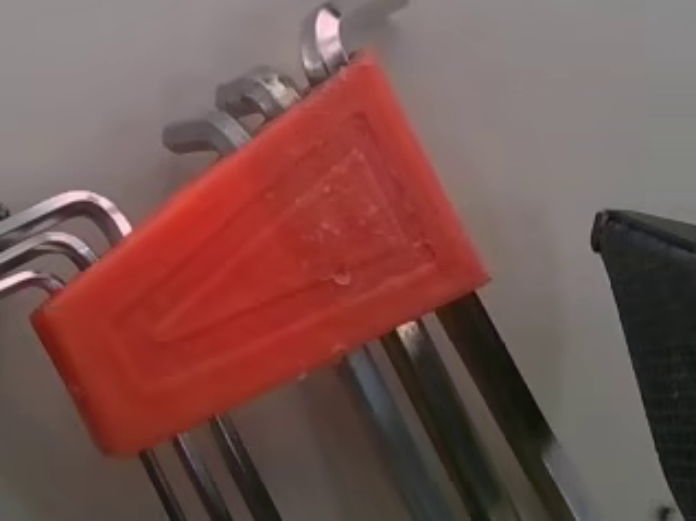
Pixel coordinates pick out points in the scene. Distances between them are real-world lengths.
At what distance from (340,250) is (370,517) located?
0.109 feet

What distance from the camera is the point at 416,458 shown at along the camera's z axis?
0.101 meters

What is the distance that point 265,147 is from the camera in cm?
8.8

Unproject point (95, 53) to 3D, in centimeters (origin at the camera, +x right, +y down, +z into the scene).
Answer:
(-3.1, -2.6, 10.3)

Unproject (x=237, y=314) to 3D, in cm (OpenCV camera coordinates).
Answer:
(-1.1, 0.5, 8.4)

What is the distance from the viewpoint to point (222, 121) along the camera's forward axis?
9.7 cm

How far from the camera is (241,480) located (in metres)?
0.095

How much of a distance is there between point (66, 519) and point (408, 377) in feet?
0.132

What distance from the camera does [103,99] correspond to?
0.102m

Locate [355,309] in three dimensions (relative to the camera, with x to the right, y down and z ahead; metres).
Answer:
(0.000, 0.005, 0.091)

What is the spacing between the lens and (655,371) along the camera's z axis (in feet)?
0.309

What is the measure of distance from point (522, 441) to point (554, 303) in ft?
0.058

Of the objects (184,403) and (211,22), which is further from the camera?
(211,22)

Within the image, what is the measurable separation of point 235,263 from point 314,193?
0.038 feet

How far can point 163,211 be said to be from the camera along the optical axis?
81 mm

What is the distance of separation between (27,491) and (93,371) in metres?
0.025

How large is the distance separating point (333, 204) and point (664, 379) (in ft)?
0.123

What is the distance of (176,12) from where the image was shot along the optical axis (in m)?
0.105

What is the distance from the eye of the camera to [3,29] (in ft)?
0.329
